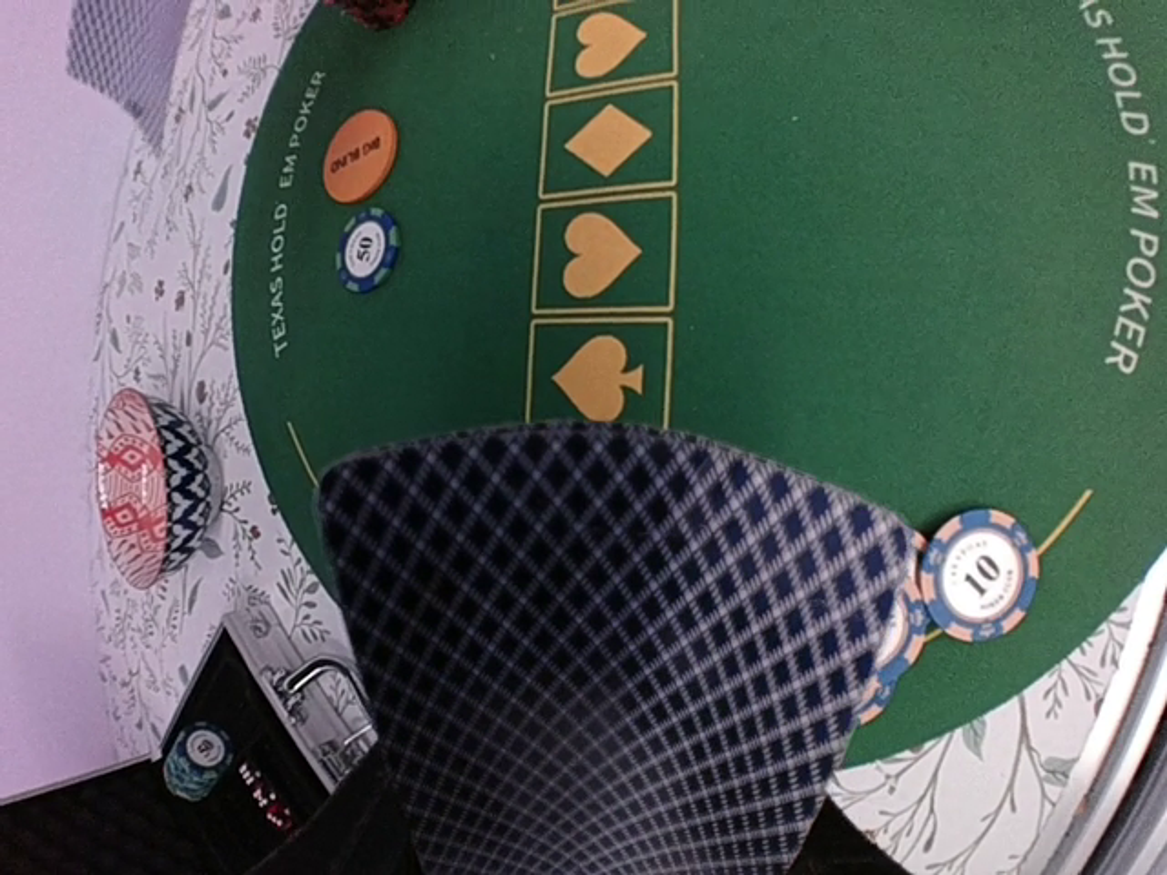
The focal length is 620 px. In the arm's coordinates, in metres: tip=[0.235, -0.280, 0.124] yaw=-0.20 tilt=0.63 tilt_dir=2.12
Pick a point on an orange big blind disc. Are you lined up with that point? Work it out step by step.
Orange big blind disc: at (361, 150)
Spot straight below the gripper: (580, 743)
Error right in the image ≈ -0.172 m
Error up in the image ≈ 0.186 m
Image right, in the arm's axes = (cos(yaw), sin(yaw)) = (cos(-0.20), sin(-0.20)) = (0.980, -0.199)
Image up, in the arm's axes = (-sin(yaw), cos(yaw)) = (0.199, 0.980)
Move = error right × image right + error up × image up = -0.172 × (0.980, -0.199) + 0.186 × (0.199, 0.980) = (-0.132, 0.217) m
Goal = tip + move = (0.235, -0.280) + (-0.132, 0.217) = (0.103, -0.063) m
Distance to move = √((-0.132)² + 0.217²) = 0.254 m
Lined up (within 0.02 m)? 0.254 ≥ 0.02, so no
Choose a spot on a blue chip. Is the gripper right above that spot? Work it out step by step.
Blue chip: at (371, 241)
Spot straight below the gripper: (580, 743)
Error right in the image ≈ -0.162 m
Error up in the image ≈ 0.138 m
Image right, in the arm's axes = (cos(yaw), sin(yaw)) = (cos(-0.20), sin(-0.20)) = (0.980, -0.199)
Image up, in the arm's axes = (-sin(yaw), cos(yaw)) = (0.199, 0.980)
Move = error right × image right + error up × image up = -0.162 × (0.980, -0.199) + 0.138 × (0.199, 0.980) = (-0.131, 0.167) m
Goal = tip + move = (0.235, -0.280) + (-0.131, 0.167) = (0.104, -0.113) m
Distance to move = √((-0.131)² + 0.167²) = 0.212 m
Lined up (within 0.02 m)? 0.212 ≥ 0.02, so no
